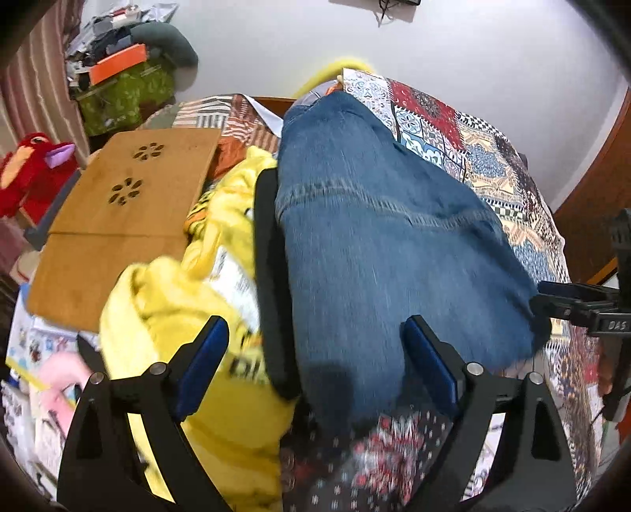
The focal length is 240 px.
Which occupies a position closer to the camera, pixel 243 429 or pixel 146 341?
pixel 243 429

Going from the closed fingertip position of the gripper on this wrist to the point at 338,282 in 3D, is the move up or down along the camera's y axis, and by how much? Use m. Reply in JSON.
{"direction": "up", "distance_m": 0.021}

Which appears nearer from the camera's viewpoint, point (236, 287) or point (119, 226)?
point (236, 287)

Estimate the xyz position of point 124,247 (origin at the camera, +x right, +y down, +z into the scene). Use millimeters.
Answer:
(-300, -9, 292)

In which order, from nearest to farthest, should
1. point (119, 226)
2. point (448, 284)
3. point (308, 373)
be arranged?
point (308, 373) → point (448, 284) → point (119, 226)

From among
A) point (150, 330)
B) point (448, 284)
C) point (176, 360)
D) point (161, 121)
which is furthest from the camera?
point (161, 121)

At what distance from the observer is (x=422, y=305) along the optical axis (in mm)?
123

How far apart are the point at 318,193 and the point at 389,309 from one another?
0.260 ft

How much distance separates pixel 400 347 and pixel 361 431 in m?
0.130

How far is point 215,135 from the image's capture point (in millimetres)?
497

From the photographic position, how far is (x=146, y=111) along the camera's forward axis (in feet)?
2.643

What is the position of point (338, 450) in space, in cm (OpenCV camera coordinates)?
(1.9, 17.1, 15.7)

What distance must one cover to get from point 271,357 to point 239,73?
142.3cm

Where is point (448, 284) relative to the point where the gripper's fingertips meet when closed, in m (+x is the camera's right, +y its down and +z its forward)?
(0.088, -0.015, 0.011)

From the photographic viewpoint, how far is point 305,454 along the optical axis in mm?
155

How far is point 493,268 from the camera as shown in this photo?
0.163 m

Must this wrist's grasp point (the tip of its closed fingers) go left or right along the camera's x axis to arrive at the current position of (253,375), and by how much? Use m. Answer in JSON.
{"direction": "left", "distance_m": 0.051}

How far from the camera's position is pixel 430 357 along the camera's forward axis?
0.079 metres

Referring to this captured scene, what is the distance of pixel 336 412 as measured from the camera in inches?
3.85

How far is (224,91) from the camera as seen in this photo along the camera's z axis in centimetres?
110.3

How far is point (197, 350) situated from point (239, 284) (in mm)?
127

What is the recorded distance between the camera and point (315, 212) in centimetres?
13.8

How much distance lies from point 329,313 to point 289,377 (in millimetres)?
78

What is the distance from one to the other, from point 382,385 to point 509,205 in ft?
1.745

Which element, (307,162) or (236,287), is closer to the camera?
(307,162)

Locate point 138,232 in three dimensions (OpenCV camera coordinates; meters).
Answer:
(-0.288, -0.035, 0.313)

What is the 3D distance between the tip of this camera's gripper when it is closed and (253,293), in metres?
0.092
